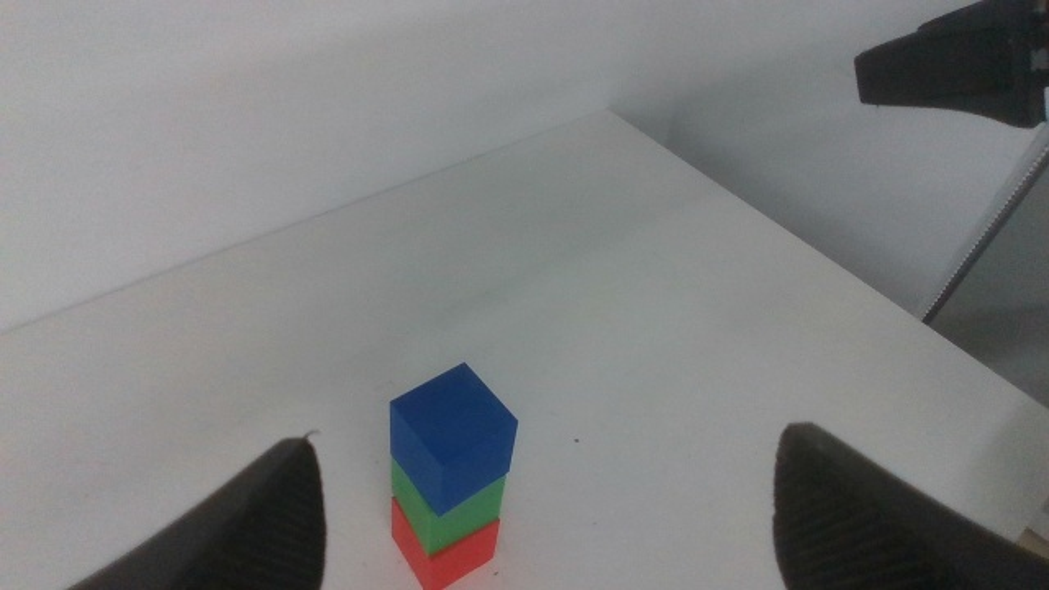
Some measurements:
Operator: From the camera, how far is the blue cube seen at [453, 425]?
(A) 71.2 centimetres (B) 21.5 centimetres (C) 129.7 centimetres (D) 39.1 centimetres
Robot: D
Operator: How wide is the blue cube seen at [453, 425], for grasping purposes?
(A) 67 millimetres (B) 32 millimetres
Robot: A
